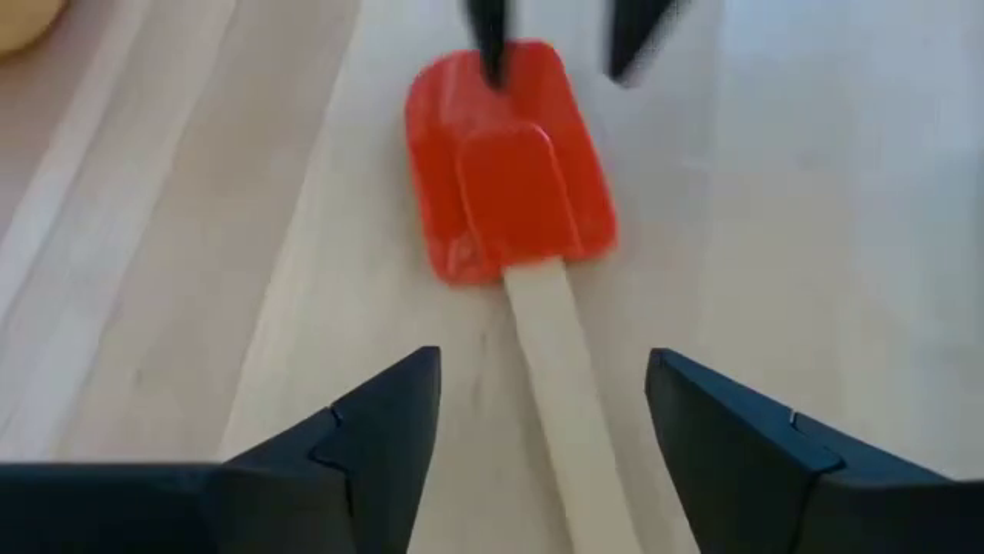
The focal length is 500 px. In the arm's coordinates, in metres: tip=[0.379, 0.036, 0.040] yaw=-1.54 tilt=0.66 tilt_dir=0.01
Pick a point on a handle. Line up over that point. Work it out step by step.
Handle: pixel (555, 402)
Where the gripper would land: (527, 391)
Gap right in the picture ≈ 0.009 m
Gap up in the picture ≈ -0.003 m
Picture right, in the arm's axes = (cos(yaw), sin(yaw)) = (cos(-1.54), sin(-1.54)) = (0.031, -1.000)
Picture up, in the arm's axes = (-sin(yaw), cos(yaw)) = (1.000, 0.031)
Move = gap right × picture right + gap up × picture up = 0.009 × (0.031, -1.000) + (-0.003) × (1.000, 0.031) = (-0.003, -0.009) m
New position = tip + move = (0.379, 0.036) + (-0.003, -0.009) = (0.376, 0.027) m
Distance to move = √((-0.003)² + (-0.009)²) = 0.009 m
Already lined up (within 0.02 m)? 0.009 < 0.02, so yes
